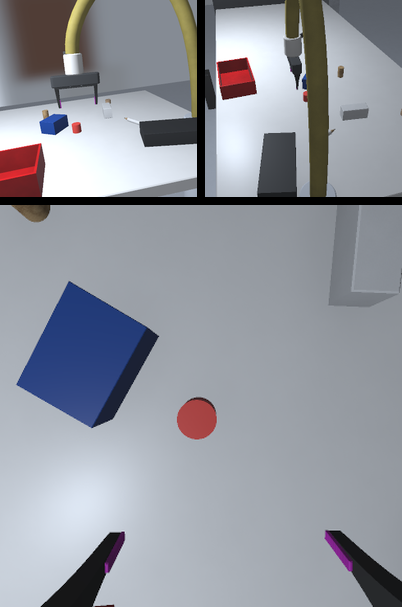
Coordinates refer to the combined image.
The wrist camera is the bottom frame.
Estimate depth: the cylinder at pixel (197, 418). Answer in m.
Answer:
about 0.223 m
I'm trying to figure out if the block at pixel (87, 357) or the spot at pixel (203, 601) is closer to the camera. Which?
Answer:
the block at pixel (87, 357)
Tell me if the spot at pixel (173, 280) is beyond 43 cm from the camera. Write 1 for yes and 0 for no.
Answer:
0
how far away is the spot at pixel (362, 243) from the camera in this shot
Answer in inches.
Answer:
about 7.6 in
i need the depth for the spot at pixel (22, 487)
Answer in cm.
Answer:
about 26.5 cm
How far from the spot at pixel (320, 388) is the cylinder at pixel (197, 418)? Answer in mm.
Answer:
about 111 mm
